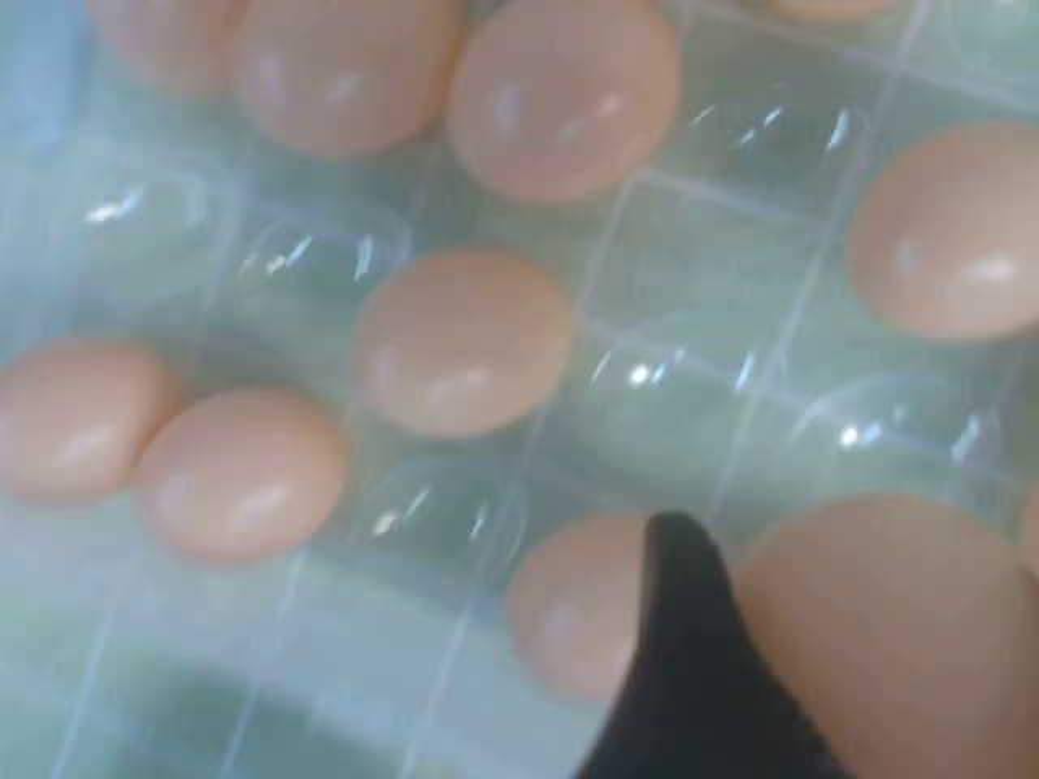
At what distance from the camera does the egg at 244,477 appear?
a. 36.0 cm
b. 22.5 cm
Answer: b
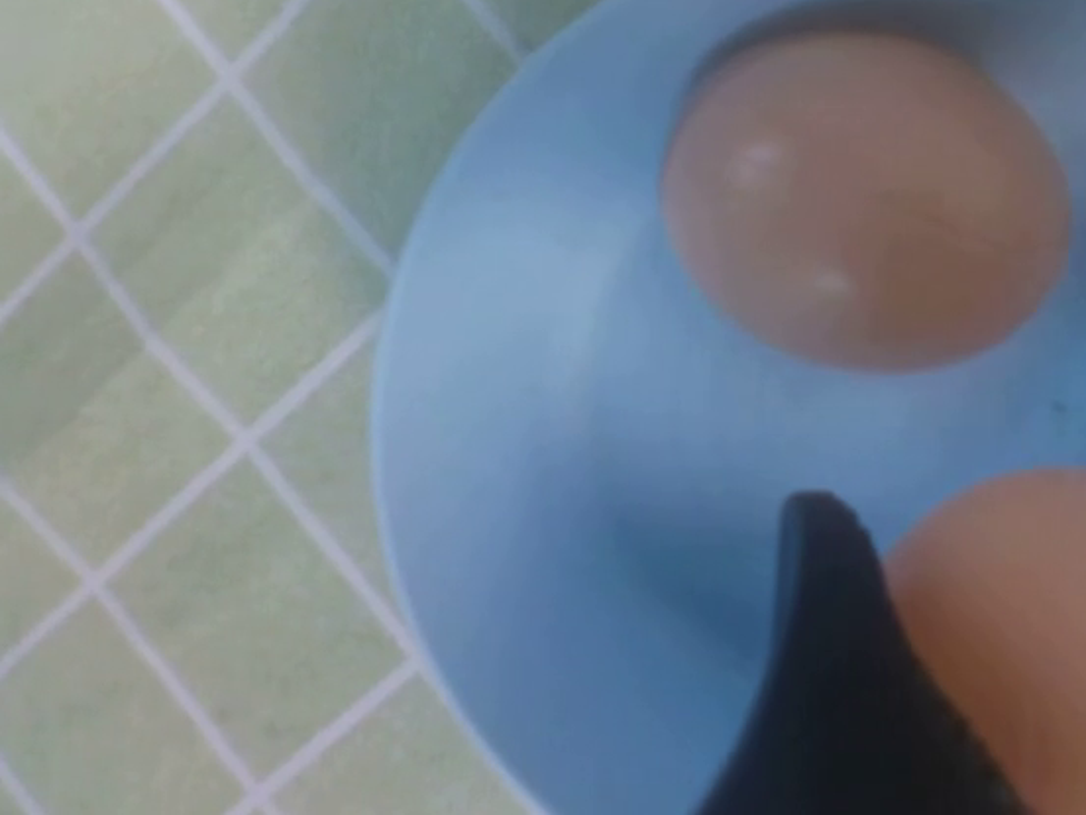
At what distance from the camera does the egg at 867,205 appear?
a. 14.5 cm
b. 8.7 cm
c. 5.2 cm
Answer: a
